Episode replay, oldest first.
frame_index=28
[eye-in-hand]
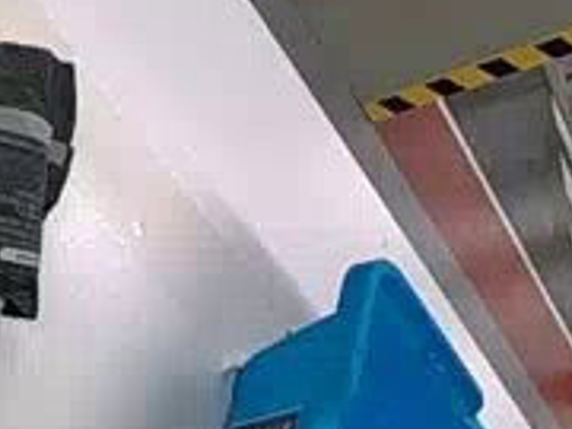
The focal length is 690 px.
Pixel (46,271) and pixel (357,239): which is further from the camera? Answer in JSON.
{"answer": "pixel (357,239)"}
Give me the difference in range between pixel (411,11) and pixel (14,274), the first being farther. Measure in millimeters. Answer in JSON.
{"answer_mm": 2158}
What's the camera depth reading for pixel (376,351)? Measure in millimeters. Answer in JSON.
{"answer_mm": 313}
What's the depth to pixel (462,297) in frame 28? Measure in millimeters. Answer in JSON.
{"answer_mm": 2997}
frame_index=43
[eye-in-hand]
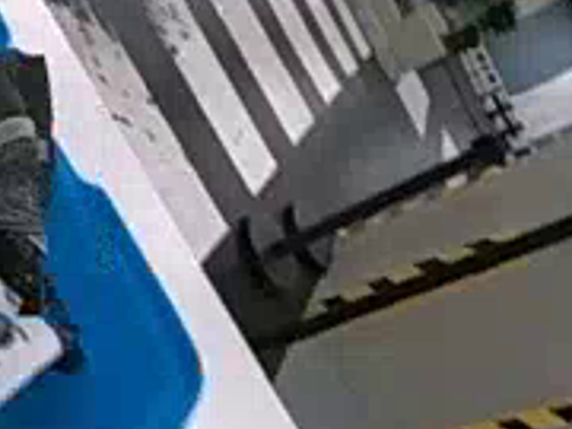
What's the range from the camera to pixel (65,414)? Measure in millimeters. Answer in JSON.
{"answer_mm": 331}
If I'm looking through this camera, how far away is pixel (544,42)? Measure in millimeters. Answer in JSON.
{"answer_mm": 12307}
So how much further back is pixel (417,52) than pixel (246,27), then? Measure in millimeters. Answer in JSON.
{"answer_mm": 3799}
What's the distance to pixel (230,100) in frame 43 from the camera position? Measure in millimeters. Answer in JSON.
{"answer_mm": 2853}
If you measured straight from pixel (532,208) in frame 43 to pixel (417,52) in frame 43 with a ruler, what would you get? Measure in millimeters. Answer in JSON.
{"answer_mm": 5041}
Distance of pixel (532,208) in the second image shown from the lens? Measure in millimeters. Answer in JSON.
{"answer_mm": 2498}
